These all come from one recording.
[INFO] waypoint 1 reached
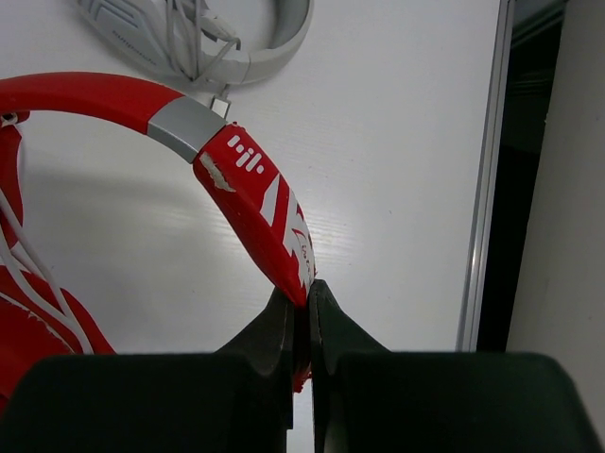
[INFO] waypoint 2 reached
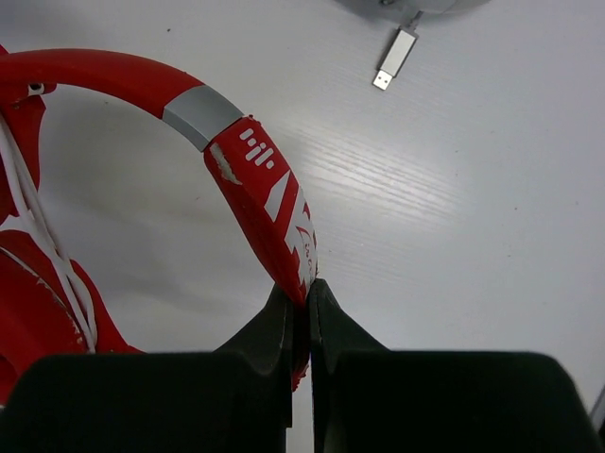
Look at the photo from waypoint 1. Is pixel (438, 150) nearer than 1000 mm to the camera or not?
yep
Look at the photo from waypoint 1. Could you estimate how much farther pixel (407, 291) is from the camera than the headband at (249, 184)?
Just about 331 mm.
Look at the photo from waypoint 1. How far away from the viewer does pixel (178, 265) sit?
356 mm from the camera.
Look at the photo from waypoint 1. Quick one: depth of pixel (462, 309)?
The camera is 460 mm from pixel (462, 309).
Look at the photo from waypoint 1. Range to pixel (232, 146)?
I'd estimate 99 mm.
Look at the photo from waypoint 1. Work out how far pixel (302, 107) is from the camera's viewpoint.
The camera is 393 mm from pixel (302, 107).
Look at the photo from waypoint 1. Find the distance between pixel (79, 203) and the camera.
I'd estimate 331 mm.
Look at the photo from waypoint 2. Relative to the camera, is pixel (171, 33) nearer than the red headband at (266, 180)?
nope
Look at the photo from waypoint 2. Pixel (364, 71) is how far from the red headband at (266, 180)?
Around 233 mm, point to point.
